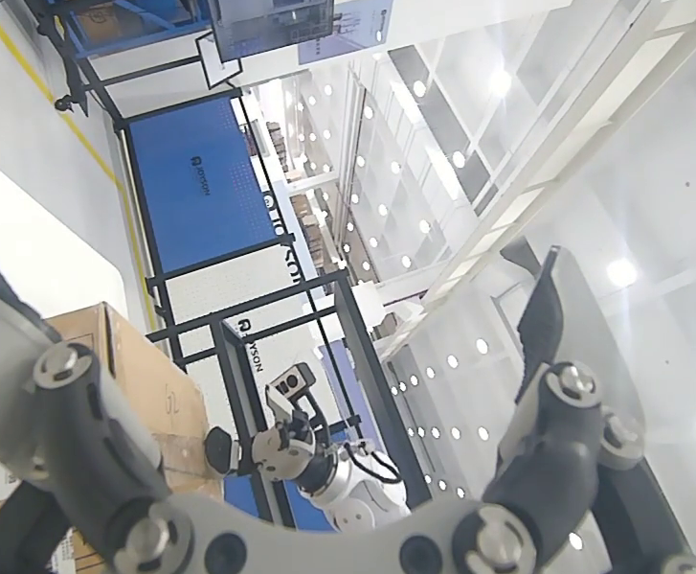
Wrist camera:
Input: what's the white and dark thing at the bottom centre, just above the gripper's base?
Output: It's another robot arm, with a black cable looping off it.
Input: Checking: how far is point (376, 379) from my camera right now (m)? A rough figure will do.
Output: roughly 1.1 m
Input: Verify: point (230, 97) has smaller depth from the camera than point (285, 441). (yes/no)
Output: no
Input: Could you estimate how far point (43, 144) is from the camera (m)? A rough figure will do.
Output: roughly 2.2 m
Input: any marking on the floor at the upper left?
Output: Yes, a yellow line runs along the pale floor.
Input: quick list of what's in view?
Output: A gripper's fingers, a cardboard box, a white robot arm, black framing, blue and white panels, and a ceiling with lots of round lights.
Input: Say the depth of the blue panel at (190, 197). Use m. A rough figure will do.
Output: roughly 3.6 m
